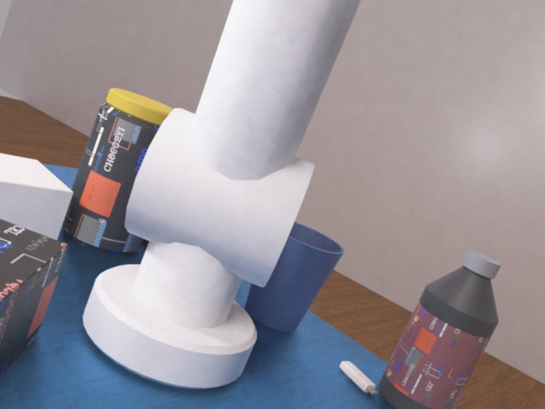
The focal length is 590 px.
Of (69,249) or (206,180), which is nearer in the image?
(206,180)

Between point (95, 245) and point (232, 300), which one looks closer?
point (232, 300)

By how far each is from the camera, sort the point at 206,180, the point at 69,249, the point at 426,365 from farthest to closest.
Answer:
the point at 69,249
the point at 426,365
the point at 206,180

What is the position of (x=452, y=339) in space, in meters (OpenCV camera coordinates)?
(0.150, 0.112, 0.494)

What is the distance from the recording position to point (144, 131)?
1.825 feet

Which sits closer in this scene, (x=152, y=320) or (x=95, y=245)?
(x=152, y=320)

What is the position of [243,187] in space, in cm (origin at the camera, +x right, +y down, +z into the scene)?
(-1.9, -1.1, 39.3)

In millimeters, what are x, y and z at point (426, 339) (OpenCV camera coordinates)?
(131, 115, 503)

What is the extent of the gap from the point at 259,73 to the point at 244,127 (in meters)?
0.036

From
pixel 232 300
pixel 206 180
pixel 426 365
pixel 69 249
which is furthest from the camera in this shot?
pixel 69 249

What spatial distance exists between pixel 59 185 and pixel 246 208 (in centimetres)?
24.5

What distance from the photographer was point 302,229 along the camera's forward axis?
62.1cm

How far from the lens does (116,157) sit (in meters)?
0.559

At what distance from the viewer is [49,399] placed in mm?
343

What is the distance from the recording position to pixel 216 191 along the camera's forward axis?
1.289ft

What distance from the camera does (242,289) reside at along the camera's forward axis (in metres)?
0.643

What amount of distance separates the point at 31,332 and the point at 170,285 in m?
0.094

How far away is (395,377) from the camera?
52.0 cm

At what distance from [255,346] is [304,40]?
10.96 inches

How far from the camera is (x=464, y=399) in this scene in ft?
8.752

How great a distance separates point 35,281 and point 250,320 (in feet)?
0.618

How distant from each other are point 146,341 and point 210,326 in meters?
0.055

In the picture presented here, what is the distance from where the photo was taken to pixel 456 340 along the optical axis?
19.41 inches
